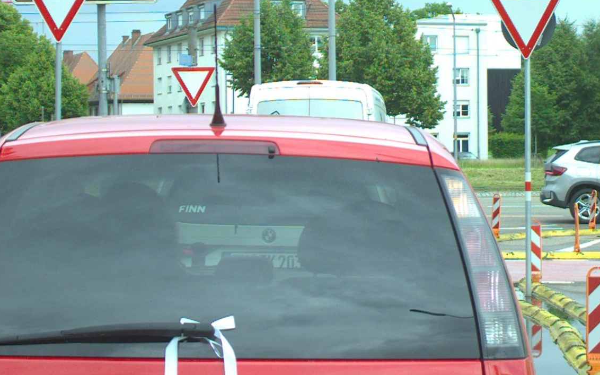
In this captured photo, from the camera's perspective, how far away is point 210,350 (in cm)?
390

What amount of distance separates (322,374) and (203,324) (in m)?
0.32

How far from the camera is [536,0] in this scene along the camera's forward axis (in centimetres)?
1911

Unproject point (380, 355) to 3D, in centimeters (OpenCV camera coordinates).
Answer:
(17, 36, 393)

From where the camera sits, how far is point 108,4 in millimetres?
23179

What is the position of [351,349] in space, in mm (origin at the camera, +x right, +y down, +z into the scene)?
(112, 348, 3938)

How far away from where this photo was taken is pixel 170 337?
13.0 ft

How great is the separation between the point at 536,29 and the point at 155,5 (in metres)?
6.07

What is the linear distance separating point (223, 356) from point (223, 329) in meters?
0.07

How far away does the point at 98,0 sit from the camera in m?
19.0

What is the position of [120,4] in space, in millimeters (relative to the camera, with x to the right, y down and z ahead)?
(-2291, -2317, 23203)

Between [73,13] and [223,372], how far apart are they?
15.5m

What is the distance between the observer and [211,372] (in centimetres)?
399

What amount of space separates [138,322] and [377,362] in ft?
1.73

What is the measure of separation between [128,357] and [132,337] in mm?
60

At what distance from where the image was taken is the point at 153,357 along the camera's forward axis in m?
3.85

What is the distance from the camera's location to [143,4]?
76.3 ft

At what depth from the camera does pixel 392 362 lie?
12.9ft
